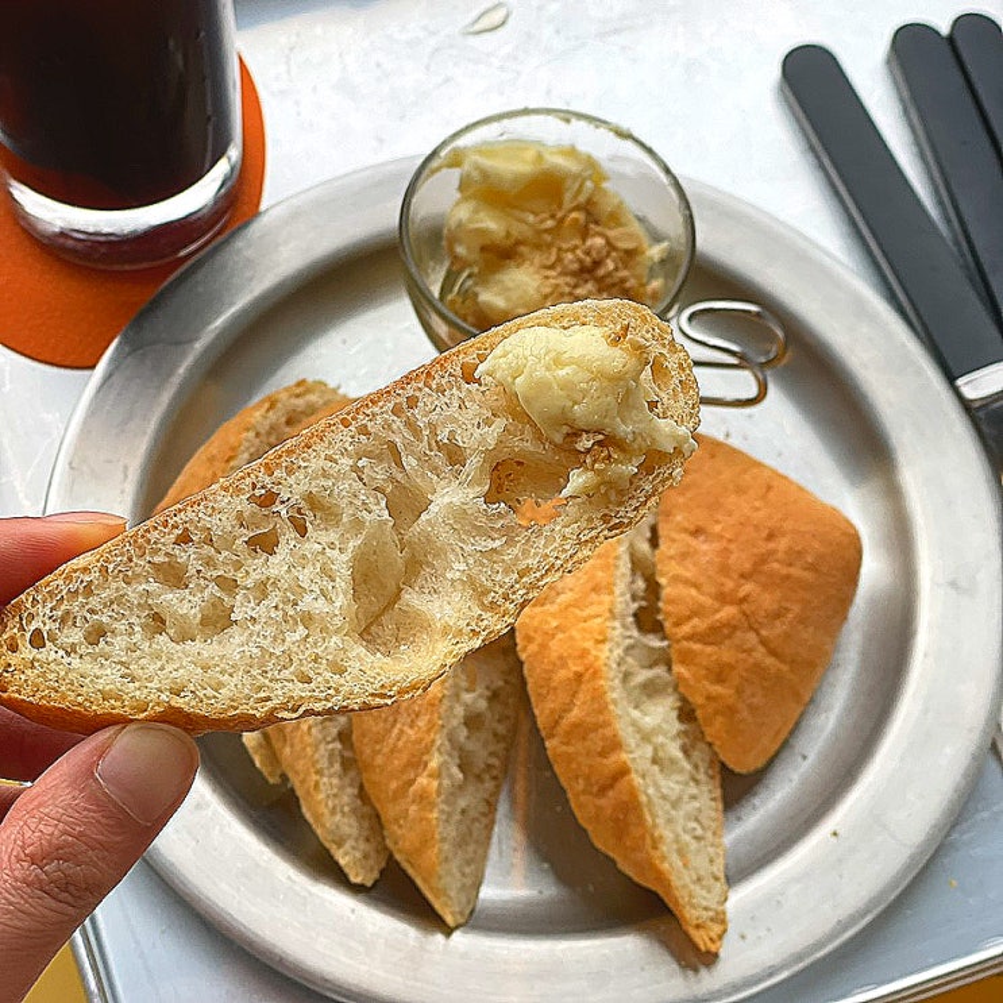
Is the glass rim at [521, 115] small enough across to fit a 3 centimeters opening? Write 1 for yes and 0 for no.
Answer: 0
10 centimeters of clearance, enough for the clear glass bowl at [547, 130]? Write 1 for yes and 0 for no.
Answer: 1
